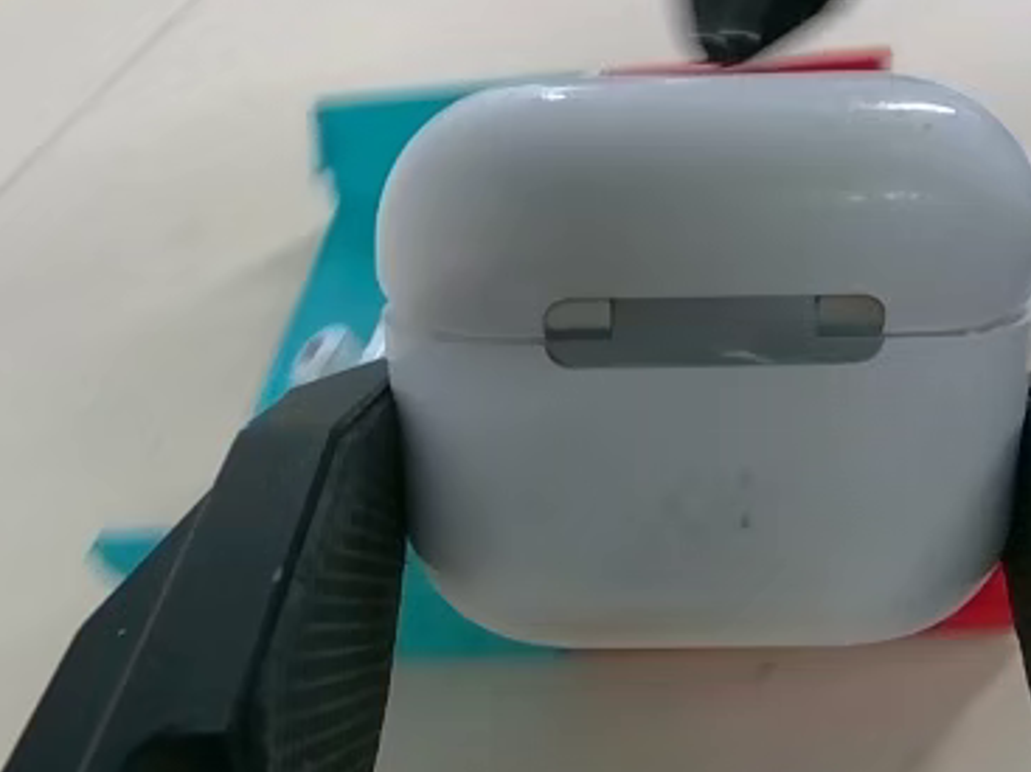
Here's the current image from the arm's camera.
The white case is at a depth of 3.3 inches.
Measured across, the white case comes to 2.0 inches.
